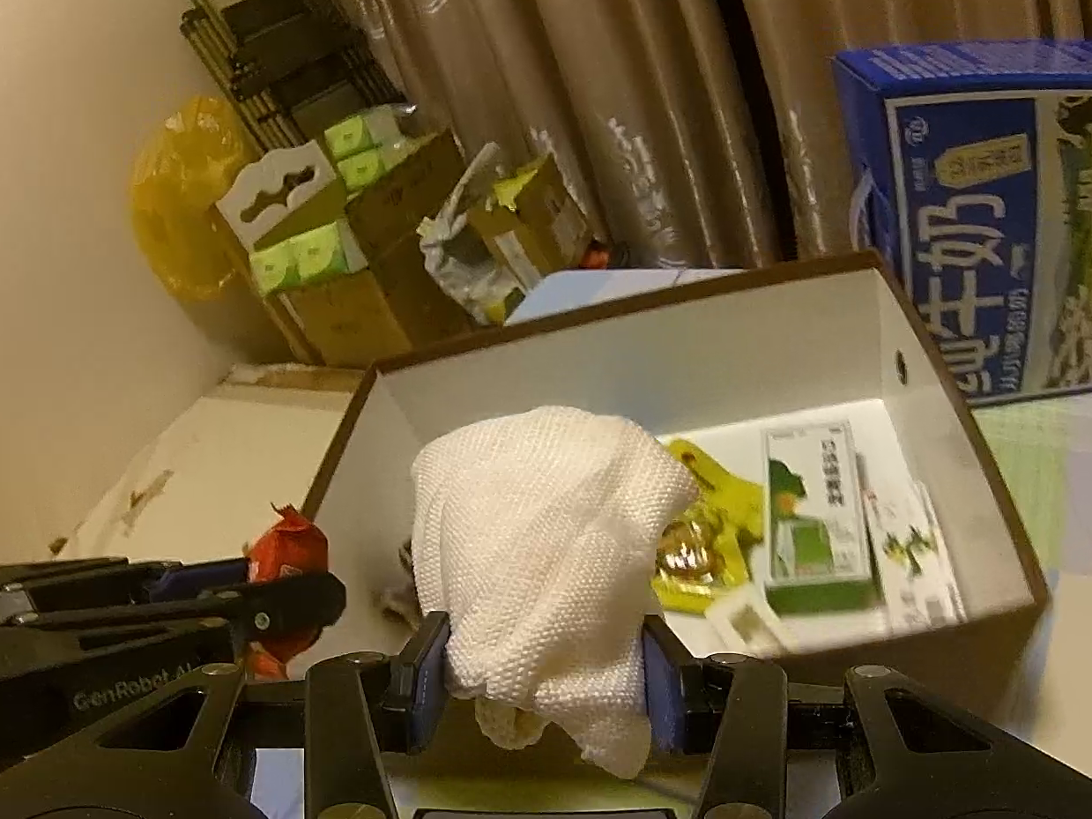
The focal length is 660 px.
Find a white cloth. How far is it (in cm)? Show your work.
Position in the image: (543, 512)
Endpoints: (506, 747), (567, 408)
Size in the image = √((567 - 506)² + (747 - 408)²) = 344 px
Physical size ≈ 7.7 cm
Depth = focal length × physical size / size in the image = 660 × 7.7 / 344 = 14.8 cm
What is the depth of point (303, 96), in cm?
153.6
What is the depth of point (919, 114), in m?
0.254
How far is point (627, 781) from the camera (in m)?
0.306
